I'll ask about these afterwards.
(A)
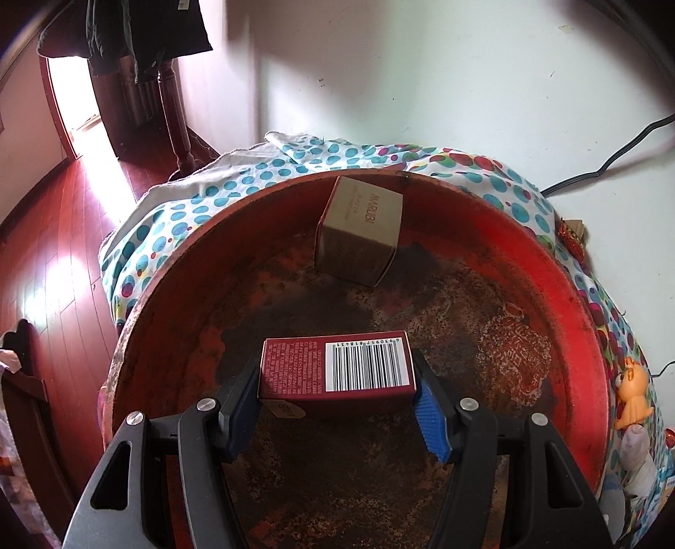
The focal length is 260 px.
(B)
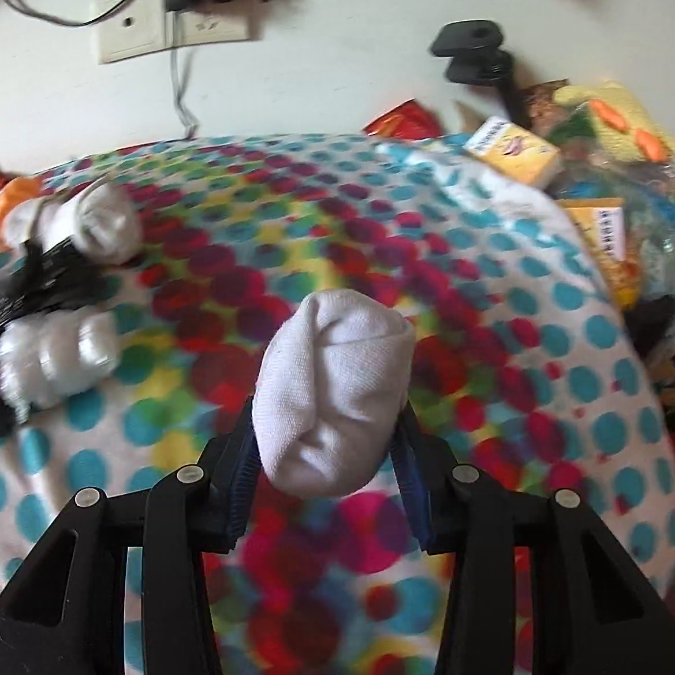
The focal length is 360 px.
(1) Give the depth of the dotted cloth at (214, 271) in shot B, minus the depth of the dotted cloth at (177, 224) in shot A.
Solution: -8.6 cm
